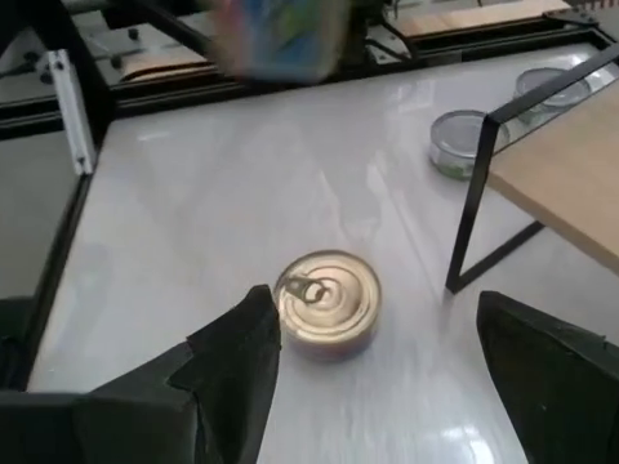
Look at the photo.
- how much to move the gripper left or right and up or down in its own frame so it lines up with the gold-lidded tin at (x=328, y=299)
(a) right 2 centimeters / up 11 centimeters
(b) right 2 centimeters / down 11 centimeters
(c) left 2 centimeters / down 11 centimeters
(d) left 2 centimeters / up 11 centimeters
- c
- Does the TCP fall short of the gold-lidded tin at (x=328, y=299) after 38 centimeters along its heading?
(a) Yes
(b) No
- b
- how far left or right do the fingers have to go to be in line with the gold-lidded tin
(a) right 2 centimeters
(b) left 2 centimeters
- b
